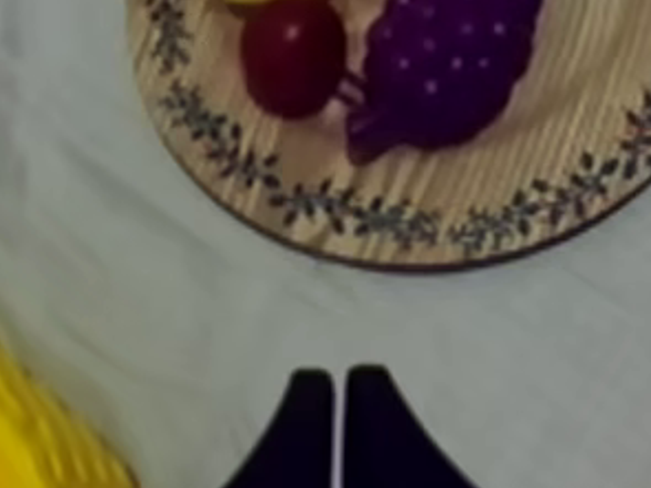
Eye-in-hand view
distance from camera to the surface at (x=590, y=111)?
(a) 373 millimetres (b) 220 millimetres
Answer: (a) 373 millimetres
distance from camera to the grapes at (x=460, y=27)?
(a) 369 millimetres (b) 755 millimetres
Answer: (a) 369 millimetres
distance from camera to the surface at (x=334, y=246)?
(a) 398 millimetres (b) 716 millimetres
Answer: (a) 398 millimetres
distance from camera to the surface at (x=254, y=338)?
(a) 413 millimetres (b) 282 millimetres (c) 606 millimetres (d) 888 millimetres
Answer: (a) 413 millimetres
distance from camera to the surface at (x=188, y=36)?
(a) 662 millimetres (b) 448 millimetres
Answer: (b) 448 millimetres
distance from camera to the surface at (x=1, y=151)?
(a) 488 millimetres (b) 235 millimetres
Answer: (a) 488 millimetres
